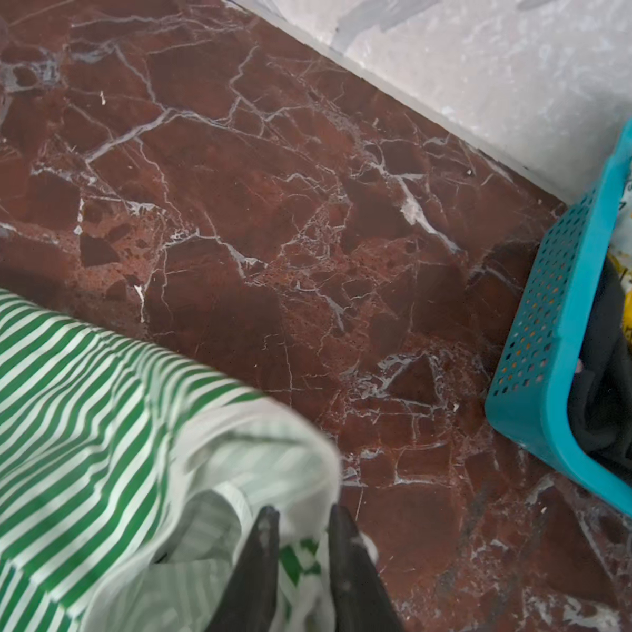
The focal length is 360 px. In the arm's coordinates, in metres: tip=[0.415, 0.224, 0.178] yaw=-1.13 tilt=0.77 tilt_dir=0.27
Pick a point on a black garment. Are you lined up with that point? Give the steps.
Black garment: pixel (610, 394)
Where the gripper would land if it went straight down: (256, 464)
Error right in the picture ≈ 0.193 m
Error up in the picture ≈ 0.038 m
Picture right, in the arm's axes = (cos(yaw), sin(yaw)) = (cos(-1.13), sin(-1.13)) = (0.427, -0.904)
Picture up, in the arm's axes = (-sin(yaw), cos(yaw)) = (0.904, 0.427)
Move = error right * picture right + error up * picture up = 0.193 * (0.427, -0.904) + 0.038 * (0.904, 0.427) = (0.117, -0.158) m
New position = tip + move = (0.415, 0.224) + (0.117, -0.158) = (0.532, 0.066) m
Length of the move = sqrt(0.117^2 + (-0.158)^2) = 0.197 m
Lined up (within 0.02 m)? 0.197 >= 0.02, so no
